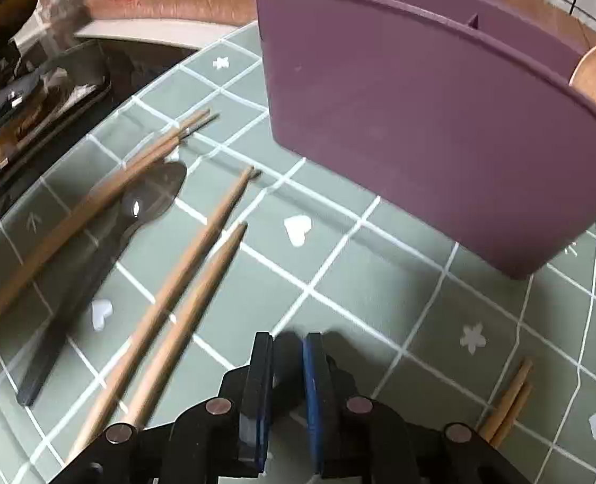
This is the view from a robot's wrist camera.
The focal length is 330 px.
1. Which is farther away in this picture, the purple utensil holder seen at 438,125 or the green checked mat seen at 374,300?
The green checked mat.
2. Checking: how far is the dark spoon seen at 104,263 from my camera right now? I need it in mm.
151 millimetres.
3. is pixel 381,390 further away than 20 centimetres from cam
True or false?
False.
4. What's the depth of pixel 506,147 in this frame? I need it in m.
0.103 metres.
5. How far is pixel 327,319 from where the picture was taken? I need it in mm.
137 millimetres.
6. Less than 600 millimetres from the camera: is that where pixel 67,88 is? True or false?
True.
